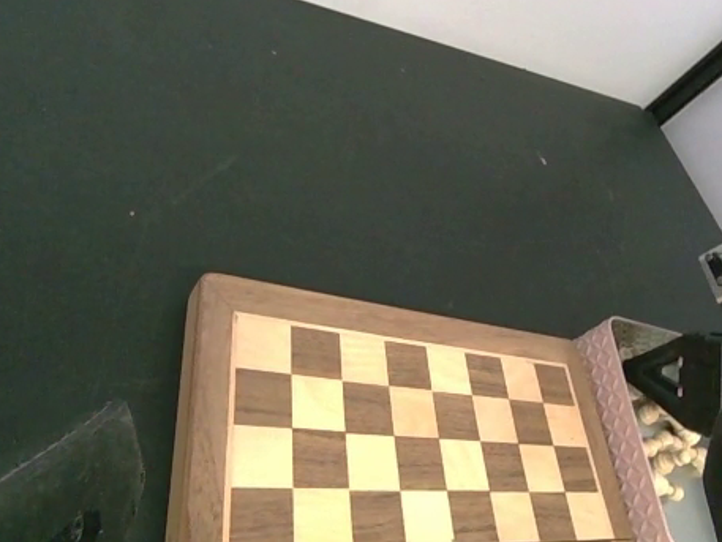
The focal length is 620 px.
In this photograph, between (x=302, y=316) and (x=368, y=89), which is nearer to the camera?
(x=302, y=316)

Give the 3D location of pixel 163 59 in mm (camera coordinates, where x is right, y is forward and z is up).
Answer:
(-142, 452, 153)

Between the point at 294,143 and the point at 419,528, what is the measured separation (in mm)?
282

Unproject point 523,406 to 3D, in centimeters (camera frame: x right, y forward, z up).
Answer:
(10.9, 41.1, -9.1)

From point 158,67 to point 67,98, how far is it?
7.4cm

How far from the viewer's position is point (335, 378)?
1.167ft

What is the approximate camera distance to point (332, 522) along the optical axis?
12.33 inches

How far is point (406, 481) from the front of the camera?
1.127 ft

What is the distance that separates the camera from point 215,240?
39.4 centimetres

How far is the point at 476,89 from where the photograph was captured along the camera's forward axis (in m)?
0.64

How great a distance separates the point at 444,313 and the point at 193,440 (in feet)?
0.69

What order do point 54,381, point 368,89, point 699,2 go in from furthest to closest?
point 699,2, point 368,89, point 54,381

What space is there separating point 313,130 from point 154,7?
0.15 meters

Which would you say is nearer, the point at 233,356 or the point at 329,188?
the point at 233,356

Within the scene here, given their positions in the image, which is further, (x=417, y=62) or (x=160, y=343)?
(x=417, y=62)

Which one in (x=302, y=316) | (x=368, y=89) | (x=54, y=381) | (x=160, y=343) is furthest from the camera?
(x=368, y=89)

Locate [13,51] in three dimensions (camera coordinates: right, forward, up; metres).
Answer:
(-0.215, 0.396, 0.137)

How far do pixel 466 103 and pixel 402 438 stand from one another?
1.261 ft

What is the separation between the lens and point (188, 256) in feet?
1.24

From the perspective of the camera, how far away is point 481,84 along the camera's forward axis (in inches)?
25.77

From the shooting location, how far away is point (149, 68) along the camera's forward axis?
0.44m

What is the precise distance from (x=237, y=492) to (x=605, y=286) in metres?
0.41

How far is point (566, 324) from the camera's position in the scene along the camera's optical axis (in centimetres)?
51.4
